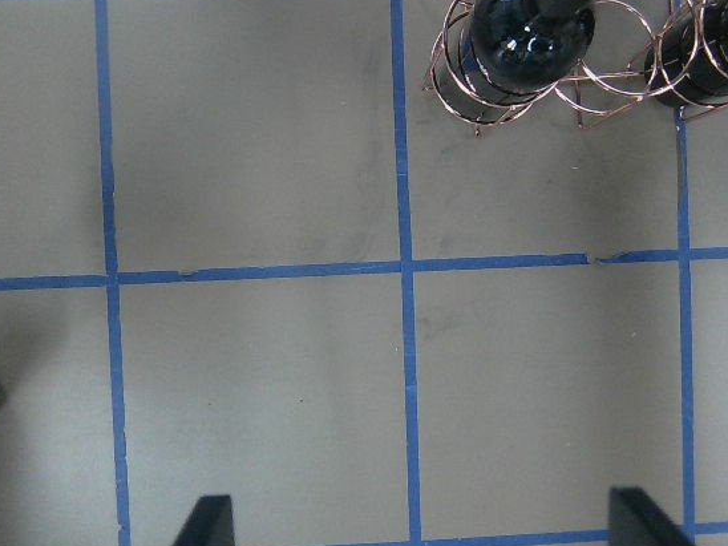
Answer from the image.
(1) Along the viewing direction, how far away is the point at <40, 8> (centimeters)?
Solution: 50.4 cm
(2) Along the viewing direction, how far away is the point at <516, 29> (centimeters)?
Solution: 33.3 cm
(3) Along the viewing direction, how far away is the point at <178, 303> (centimeters)?
Solution: 51.4 cm
(4) Along the viewing direction, how far away is the point at <282, 251> (centimeters)?
Solution: 51.4 cm
(5) Along the viewing direction, how far away is the point at <565, 532> (centimeters)?
Solution: 52.5 cm
